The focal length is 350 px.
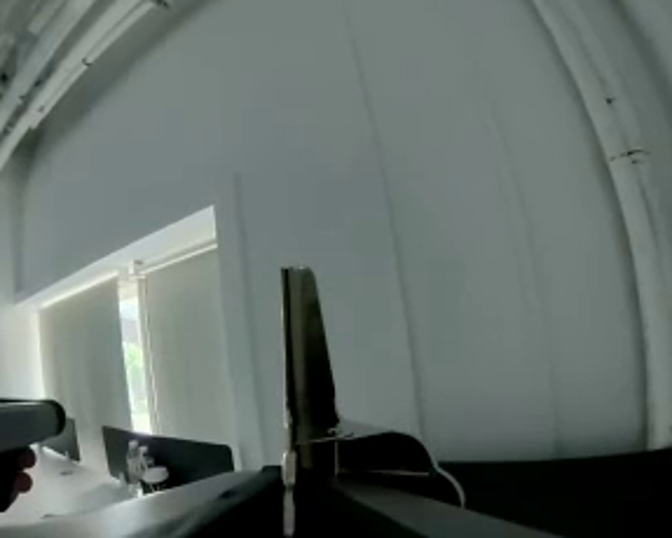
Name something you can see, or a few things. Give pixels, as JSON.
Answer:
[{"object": "thin flat strip", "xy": [298, 352]}]

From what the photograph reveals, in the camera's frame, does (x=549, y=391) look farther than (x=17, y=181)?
No

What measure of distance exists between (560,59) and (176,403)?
66.83 inches

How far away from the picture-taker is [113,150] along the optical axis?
1.468m

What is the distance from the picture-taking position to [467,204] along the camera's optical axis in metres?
0.803

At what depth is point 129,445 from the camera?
102.9 centimetres

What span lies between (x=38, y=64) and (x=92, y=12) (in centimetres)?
37.3

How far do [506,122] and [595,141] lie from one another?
203mm

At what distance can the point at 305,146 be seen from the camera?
100.0 centimetres

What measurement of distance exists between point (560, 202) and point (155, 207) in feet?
4.293

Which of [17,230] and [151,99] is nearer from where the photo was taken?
[151,99]

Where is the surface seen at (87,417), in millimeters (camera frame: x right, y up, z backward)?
(-1370, -825, -1580)

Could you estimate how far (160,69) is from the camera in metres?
1.383

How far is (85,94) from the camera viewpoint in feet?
5.660

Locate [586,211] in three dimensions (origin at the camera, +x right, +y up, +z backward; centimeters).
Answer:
(53.6, 12.7, -69.2)

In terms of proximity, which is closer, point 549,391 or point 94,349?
point 549,391

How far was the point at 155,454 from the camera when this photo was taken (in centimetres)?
100.9

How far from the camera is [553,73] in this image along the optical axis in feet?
2.416
